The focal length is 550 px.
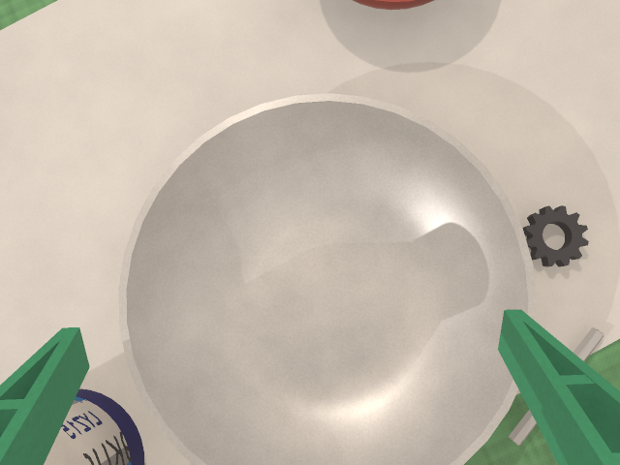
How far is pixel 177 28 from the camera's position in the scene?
0.26 m

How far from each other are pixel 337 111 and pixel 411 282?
0.254 feet

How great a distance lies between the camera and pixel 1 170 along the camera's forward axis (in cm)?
25.1

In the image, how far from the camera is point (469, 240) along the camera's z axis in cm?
22.1

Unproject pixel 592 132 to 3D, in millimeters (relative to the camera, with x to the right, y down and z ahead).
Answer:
(124, -44, 241)

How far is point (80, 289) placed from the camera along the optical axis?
0.24 m

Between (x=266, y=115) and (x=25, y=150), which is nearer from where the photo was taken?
(x=266, y=115)

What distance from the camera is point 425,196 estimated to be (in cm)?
22.7

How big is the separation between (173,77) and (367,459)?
0.604ft

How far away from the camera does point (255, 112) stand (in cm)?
21.3

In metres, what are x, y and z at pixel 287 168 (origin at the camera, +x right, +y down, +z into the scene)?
(-0.010, -0.027, 0.233)

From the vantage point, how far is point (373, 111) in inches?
8.39

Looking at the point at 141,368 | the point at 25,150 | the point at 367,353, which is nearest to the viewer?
the point at 141,368

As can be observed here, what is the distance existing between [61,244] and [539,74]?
0.23 m

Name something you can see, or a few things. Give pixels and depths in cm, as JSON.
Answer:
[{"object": "gear", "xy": [568, 229], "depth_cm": 23.1}]

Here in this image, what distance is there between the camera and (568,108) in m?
0.24

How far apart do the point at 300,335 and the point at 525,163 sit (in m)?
0.12

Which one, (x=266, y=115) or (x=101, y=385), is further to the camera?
(x=101, y=385)
